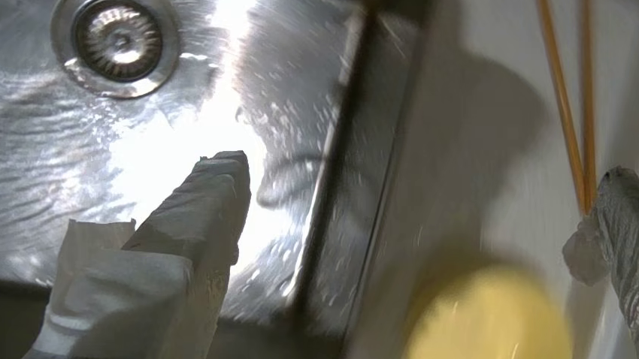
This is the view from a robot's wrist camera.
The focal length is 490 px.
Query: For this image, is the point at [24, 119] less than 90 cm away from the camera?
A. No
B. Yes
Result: B.
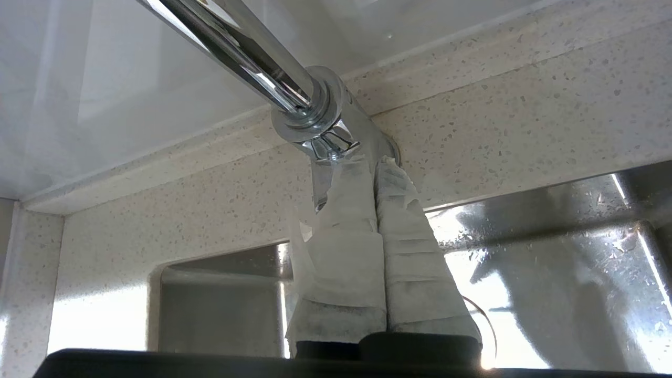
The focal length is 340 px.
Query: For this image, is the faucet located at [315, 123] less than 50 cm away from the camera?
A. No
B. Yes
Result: B.
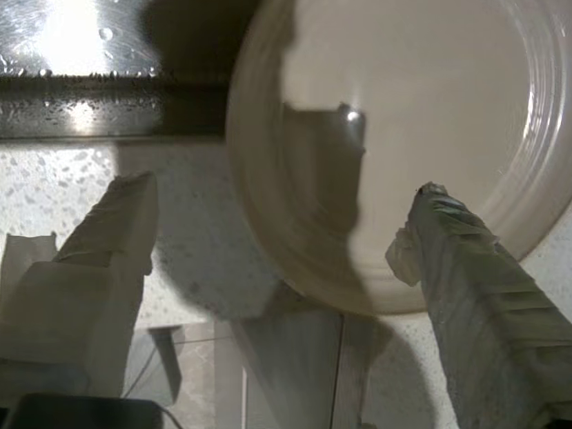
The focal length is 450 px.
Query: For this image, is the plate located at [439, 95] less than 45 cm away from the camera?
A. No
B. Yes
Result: B.
